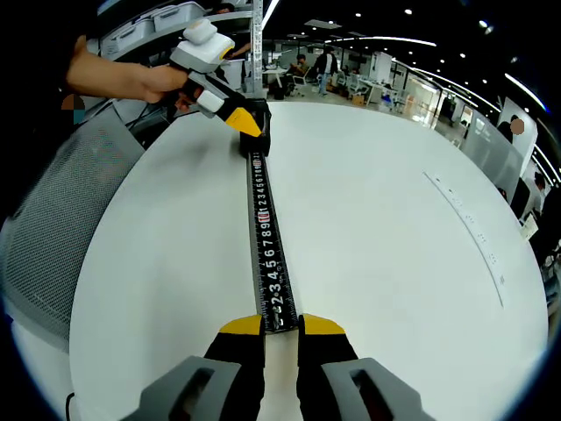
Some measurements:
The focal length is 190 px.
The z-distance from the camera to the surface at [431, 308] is 12.3 centimetres.
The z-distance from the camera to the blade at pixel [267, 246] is 15.3 centimetres.
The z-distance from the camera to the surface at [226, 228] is 17.8 centimetres.
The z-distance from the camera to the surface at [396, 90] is 328.3 centimetres.
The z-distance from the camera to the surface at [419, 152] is 34.6 centimetres.
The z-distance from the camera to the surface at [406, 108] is 344.8 centimetres.
